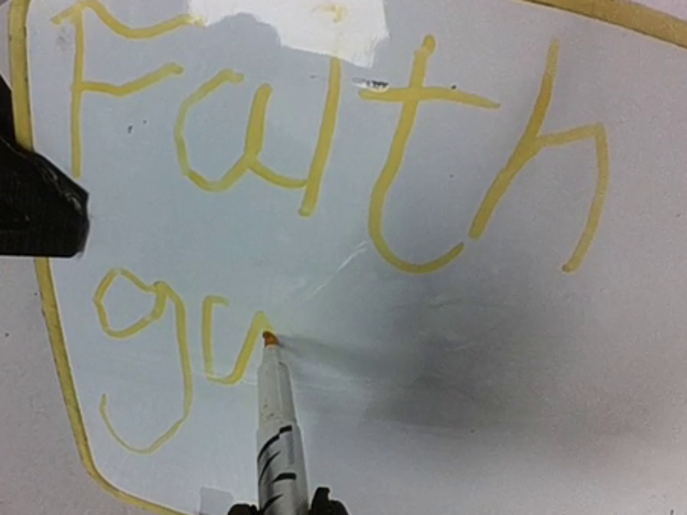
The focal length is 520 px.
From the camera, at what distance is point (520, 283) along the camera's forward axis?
0.129 metres

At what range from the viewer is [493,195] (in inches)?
4.69

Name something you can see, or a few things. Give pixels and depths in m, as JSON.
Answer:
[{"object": "whiteboard", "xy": [462, 415], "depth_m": 0.152}, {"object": "marker", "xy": [281, 464], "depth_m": 0.100}]

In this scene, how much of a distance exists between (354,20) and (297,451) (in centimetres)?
9.3

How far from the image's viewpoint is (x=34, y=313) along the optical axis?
10.60 inches

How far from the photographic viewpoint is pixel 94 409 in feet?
0.588

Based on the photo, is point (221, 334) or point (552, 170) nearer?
point (552, 170)

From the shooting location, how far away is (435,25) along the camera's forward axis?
102 millimetres

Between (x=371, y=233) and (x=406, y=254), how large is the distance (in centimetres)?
1.0

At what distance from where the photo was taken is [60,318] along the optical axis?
6.30 inches

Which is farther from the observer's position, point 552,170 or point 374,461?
point 374,461

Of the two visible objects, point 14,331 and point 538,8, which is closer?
point 538,8

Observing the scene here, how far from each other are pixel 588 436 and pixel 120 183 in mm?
160

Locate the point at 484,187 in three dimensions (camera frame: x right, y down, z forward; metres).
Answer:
(0.033, -0.016, 0.119)

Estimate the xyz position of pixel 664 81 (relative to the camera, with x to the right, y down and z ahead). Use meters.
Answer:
(0.073, -0.039, 0.099)

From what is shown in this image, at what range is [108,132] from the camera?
125mm

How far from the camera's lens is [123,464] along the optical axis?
0.628 feet

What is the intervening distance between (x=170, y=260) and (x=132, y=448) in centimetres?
9.4
